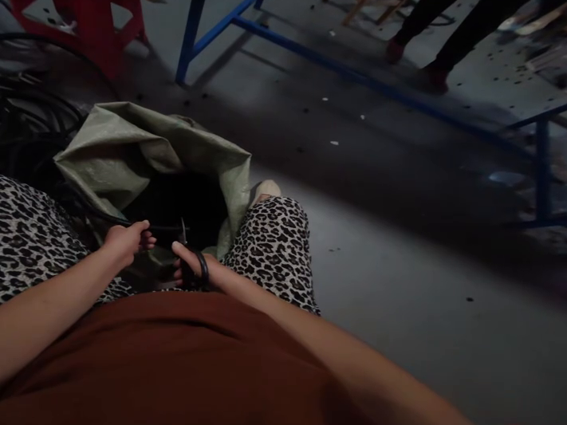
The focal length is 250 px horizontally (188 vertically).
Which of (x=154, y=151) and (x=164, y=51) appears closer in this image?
(x=154, y=151)

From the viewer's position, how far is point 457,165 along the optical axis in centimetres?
156.3

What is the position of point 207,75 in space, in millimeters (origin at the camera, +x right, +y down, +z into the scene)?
(-316, -791, 1039)

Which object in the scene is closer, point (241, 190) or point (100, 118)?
point (100, 118)

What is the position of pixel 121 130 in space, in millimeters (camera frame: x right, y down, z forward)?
(-272, -194, 374)

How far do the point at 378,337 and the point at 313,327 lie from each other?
2.862 ft

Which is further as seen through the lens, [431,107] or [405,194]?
[431,107]

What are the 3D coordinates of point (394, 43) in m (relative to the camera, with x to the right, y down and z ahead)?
(0.541, -1.182, 1.591)

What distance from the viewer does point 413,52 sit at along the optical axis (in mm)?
1623

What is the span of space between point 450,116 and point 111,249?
6.155 feet

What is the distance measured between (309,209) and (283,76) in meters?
0.86

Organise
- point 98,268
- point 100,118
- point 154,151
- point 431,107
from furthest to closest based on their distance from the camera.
point 431,107, point 154,151, point 100,118, point 98,268

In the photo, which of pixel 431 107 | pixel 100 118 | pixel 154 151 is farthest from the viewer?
pixel 431 107

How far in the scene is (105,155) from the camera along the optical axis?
42.8cm

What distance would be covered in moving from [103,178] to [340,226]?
88.8 centimetres

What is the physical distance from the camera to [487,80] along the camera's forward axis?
6.376ft

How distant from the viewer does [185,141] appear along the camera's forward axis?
51.5 cm

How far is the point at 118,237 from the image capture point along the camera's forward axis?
32.1 cm

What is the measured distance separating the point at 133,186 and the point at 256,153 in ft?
2.00

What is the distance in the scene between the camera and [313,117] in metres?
1.23

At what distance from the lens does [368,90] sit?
4.794 feet

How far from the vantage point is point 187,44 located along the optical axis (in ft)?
2.59

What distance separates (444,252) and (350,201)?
495mm
